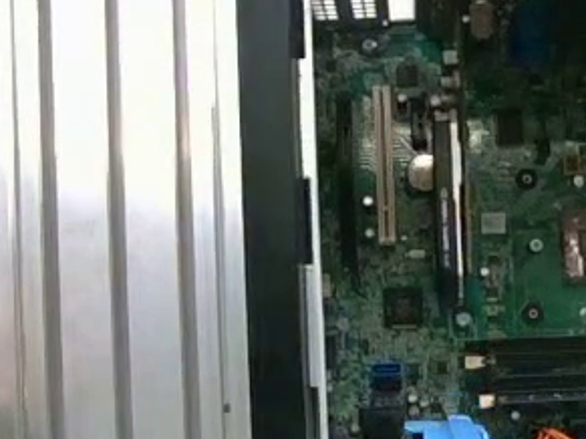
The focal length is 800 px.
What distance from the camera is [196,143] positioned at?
48.8 centimetres

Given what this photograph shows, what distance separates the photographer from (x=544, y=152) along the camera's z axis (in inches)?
16.91

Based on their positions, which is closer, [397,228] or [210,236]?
[397,228]

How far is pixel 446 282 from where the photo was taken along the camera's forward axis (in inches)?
15.99

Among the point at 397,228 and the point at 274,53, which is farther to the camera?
the point at 397,228

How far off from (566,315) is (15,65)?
0.353 m

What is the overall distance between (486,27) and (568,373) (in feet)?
0.625

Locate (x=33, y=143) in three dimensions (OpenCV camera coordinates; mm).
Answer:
(-150, -42, 504)

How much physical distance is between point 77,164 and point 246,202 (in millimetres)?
231

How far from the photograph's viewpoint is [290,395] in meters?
0.283

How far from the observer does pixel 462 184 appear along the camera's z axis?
1.225ft

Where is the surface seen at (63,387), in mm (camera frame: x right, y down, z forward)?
(-132, 98, 478)

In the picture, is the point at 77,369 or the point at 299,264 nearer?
the point at 299,264

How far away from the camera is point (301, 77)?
30.6cm

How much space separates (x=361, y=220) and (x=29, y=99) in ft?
0.698

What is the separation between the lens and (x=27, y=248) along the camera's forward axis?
0.495 m

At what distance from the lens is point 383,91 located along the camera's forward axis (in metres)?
0.444

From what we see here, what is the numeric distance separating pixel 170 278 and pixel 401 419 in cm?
15.8

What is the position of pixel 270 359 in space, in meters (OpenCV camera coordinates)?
(-0.008, 0.050, 0.286)

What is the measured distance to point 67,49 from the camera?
510mm

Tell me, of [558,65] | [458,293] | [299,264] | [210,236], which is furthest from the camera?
[210,236]

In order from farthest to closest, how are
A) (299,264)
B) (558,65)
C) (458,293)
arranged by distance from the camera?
(558,65) → (458,293) → (299,264)

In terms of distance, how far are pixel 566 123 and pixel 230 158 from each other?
193 mm
